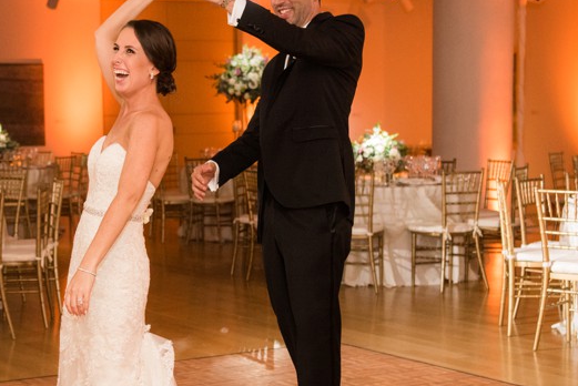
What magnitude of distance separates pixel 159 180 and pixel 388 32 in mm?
16882

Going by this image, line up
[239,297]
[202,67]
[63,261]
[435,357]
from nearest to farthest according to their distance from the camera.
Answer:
[435,357]
[239,297]
[63,261]
[202,67]

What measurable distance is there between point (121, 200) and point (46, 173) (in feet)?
32.4

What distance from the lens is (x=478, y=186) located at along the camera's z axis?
10.0m

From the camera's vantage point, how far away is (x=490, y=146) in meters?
13.3

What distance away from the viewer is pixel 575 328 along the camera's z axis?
24.7 feet

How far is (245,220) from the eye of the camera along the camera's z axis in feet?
33.8

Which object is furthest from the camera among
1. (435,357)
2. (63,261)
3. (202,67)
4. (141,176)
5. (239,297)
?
(202,67)

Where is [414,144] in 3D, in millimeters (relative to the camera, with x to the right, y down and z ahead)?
(2167, -833, 20223)

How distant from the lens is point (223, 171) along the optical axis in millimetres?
4413

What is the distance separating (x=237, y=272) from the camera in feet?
34.7

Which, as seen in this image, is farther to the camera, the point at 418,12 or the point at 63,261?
the point at 418,12

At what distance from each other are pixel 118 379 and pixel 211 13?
53.3ft

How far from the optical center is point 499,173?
12735mm

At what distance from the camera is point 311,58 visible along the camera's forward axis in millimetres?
3962

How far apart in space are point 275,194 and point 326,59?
54 cm

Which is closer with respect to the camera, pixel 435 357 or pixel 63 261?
pixel 435 357

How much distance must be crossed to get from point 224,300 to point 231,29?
1073 cm

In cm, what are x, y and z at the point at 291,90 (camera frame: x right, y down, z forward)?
(1, -37, 420)

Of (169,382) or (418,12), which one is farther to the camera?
(418,12)

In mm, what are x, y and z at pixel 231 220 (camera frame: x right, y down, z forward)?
(-651, 306, 12982)

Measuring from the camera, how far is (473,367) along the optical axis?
662 centimetres

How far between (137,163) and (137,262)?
35cm
